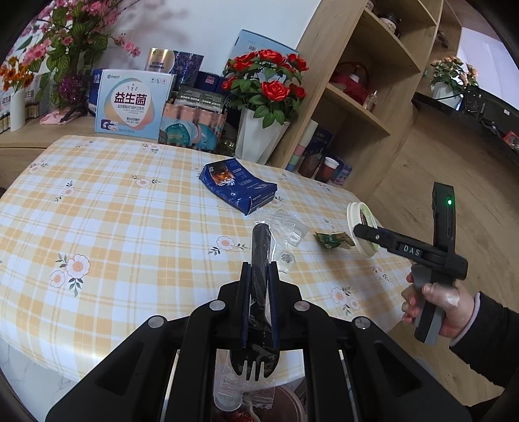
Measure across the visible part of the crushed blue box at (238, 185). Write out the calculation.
Actual size: about 16.2 cm
Edge pixels: (205, 165), (266, 203)
Size in pixels = sqrt((266 - 205)^2 + (203 - 165)^2) = 72 px
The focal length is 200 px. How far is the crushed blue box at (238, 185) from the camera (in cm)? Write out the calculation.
Depth = focal length * actual size / size in pixels = 200 * 16.2 / 72 = 45.0 cm
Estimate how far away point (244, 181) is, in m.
0.487
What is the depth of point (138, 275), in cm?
22.0
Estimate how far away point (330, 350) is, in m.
0.052
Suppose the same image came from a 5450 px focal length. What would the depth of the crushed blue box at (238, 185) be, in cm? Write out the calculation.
Depth = focal length * actual size / size in pixels = 5450 * 16.2 / 72 = 1226.2 cm
